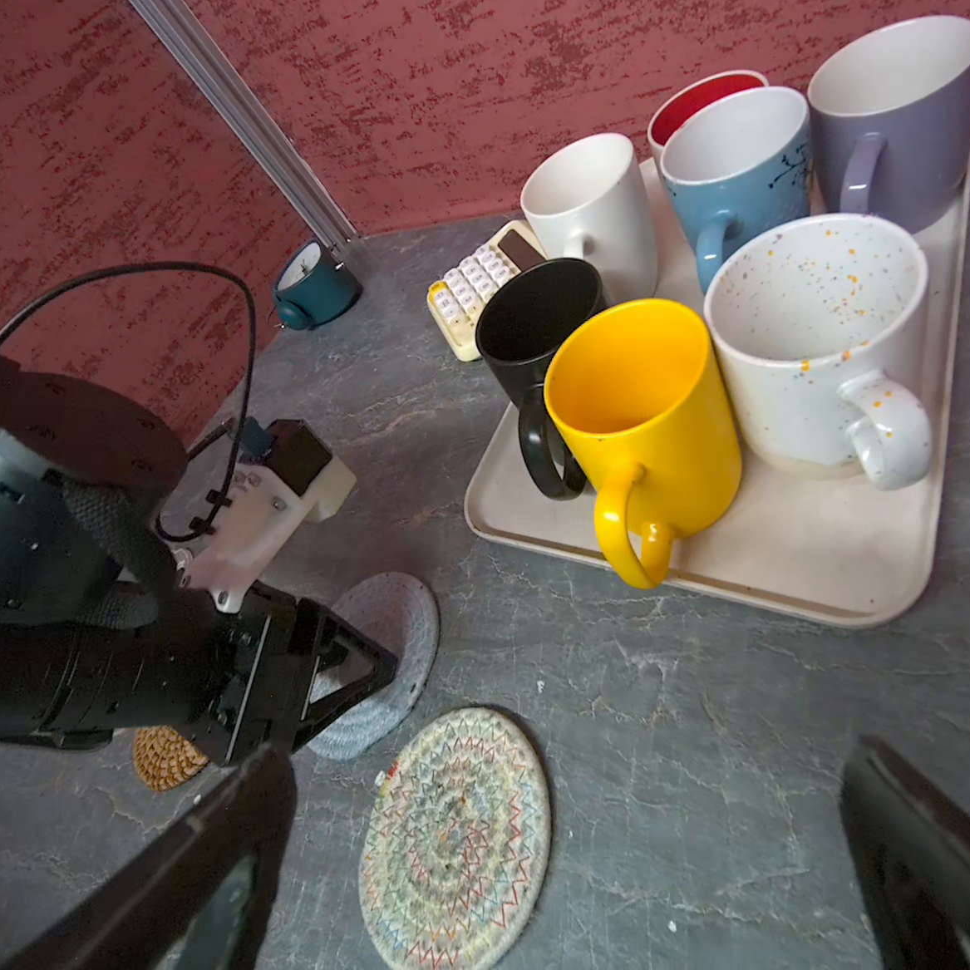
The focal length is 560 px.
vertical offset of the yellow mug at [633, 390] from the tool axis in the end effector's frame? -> down 2.2 cm
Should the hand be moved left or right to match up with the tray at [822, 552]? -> right
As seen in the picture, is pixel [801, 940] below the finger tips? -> yes
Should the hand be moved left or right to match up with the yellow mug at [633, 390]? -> right
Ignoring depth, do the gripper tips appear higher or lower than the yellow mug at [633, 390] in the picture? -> lower
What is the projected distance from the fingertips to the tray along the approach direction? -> 16.3 cm
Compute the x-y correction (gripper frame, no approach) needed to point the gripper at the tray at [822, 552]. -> right 13.2 cm; down 7.5 cm
